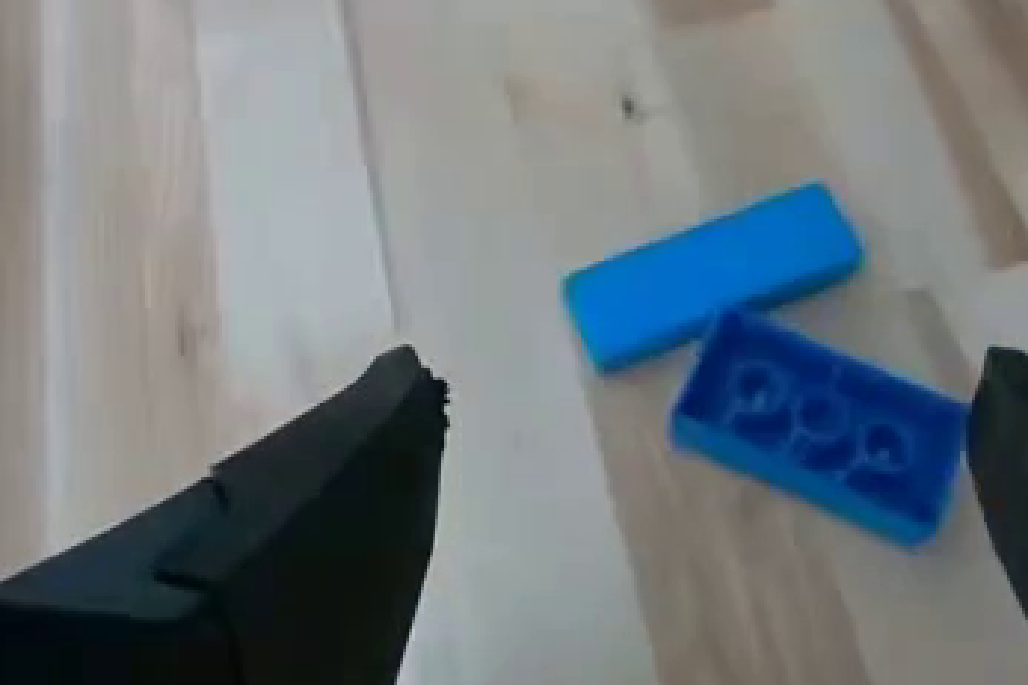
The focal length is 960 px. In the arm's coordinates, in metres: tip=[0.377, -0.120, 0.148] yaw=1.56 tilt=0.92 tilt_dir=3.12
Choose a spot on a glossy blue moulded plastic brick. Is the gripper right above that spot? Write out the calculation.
Glossy blue moulded plastic brick: at (792, 413)
Where the gripper would land: (647, 630)
Offset right in the image ≈ 0.034 m
Offset up in the image ≈ 0.043 m
Image right, in the arm's axes = (cos(yaw), sin(yaw)) = (cos(1.56), sin(1.56)) = (0.011, 1.000)
Image up, in the arm's axes = (-sin(yaw), cos(yaw)) = (-1.000, 0.011)
Move = offset right * image right + offset up * image up = 0.034 * (0.011, 1.000) + 0.043 * (-1.000, 0.011) = (-0.043, 0.034) m
Target = tip + move = (0.377, -0.120) + (-0.043, 0.034) = (0.334, -0.086) m
Length of the move = sqrt((-0.043)^2 + 0.034^2) = 0.055 m
Lined up (within 0.02 m)? 0.055 >= 0.02, so no
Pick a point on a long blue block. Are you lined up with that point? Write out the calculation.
Long blue block: at (777, 250)
Where the gripper would land: (647, 630)
Offset right in the image ≈ 0.034 m
Offset up in the image ≈ 0.088 m
Image right, in the arm's axes = (cos(yaw), sin(yaw)) = (cos(1.56), sin(1.56)) = (0.011, 1.000)
Image up, in the arm's axes = (-sin(yaw), cos(yaw)) = (-1.000, 0.011)
Move = offset right * image right + offset up * image up = 0.034 * (0.011, 1.000) + 0.088 * (-1.000, 0.011) = (-0.088, 0.035) m
Target = tip + move = (0.377, -0.120) + (-0.088, 0.035) = (0.289, -0.085) m
Length of the move = sqrt((-0.088)^2 + 0.035^2) = 0.095 m
Lined up (within 0.02 m)? 0.095 >= 0.02, so no
